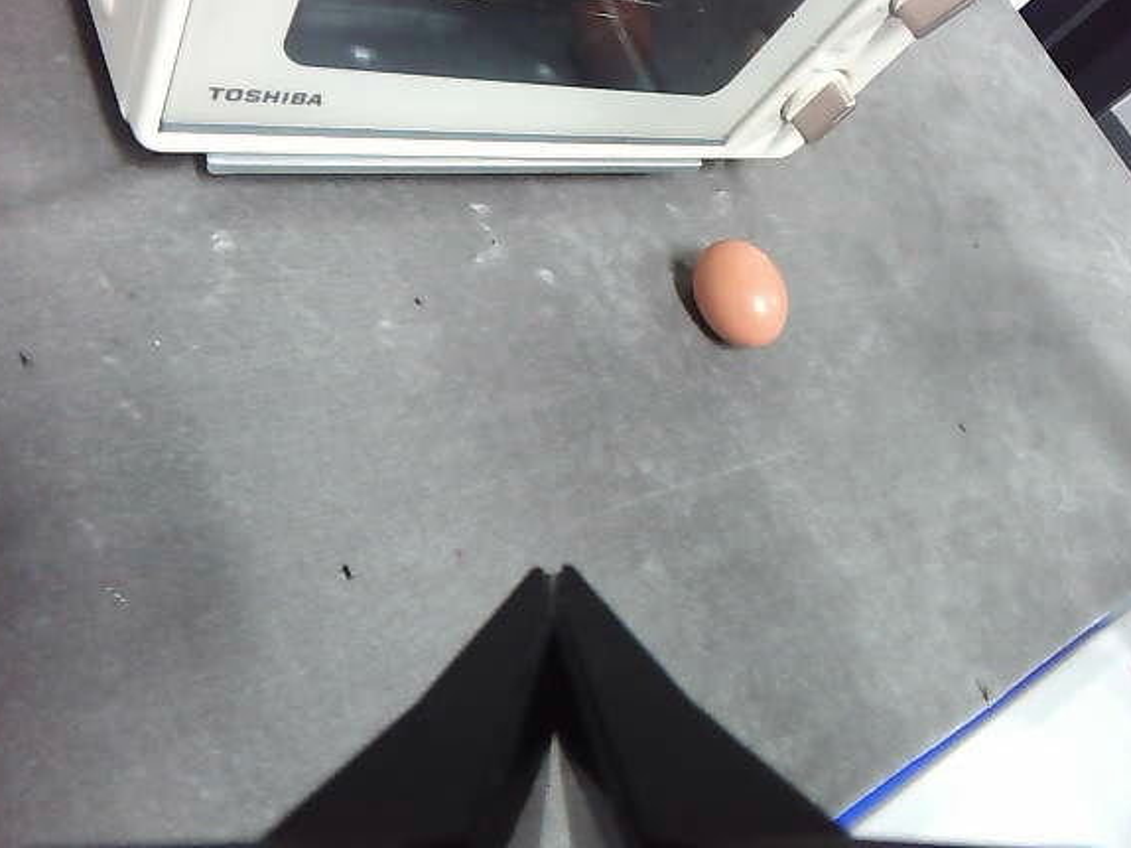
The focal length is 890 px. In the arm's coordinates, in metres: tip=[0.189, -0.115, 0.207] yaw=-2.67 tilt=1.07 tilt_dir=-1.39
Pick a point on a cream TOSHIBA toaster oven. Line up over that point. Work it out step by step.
Cream TOSHIBA toaster oven: pixel (328, 38)
Spot straight below the gripper: (261, 836)
Error right in the image ≈ -0.042 m, ignoring height (the point only appears right of the landing spot because of the viewpoint)
Error up in the image ≈ 0.227 m
Image right, in the arm's axes = (cos(yaw), sin(yaw)) = (cos(-2.67), sin(-2.67)) = (-0.891, -0.454)
Image up, in the arm's axes = (-sin(yaw), cos(yaw)) = (0.454, -0.891)
Move = error right · image right + error up · image up = -0.042 · (-0.891, -0.454) + 0.227 · (0.454, -0.891) = (0.140, -0.183) m
Target = tip + move = (0.189, -0.115) + (0.140, -0.183) = (0.329, -0.298) m
Length of the move = √(0.140² + (-0.183)²) = 0.230 m
Lined up before moving (within 0.02 m)? 0.230 ≥ 0.02, so no
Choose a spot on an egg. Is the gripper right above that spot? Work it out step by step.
Egg: pixel (739, 286)
Spot straight below the gripper: (261, 836)
Error right in the image ≈ 0.179 m
Error up in the image ≈ 0.252 m
Image right, in the arm's axes = (cos(yaw), sin(yaw)) = (cos(-2.67), sin(-2.67)) = (-0.891, -0.454)
Image up, in the arm's axes = (-sin(yaw), cos(yaw)) = (0.454, -0.891)
Move = error right · image right + error up · image up = 0.179 · (-0.891, -0.454) + 0.252 · (0.454, -0.891) = (-0.045, -0.306) m
Target = tip + move = (0.189, -0.115) + (-0.045, -0.306) = (0.144, -0.421) m
Length of the move = √((-0.045)² + (-0.306)²) = 0.309 m
Lined up (within 0.02 m)? 0.309 ≥ 0.02, so no
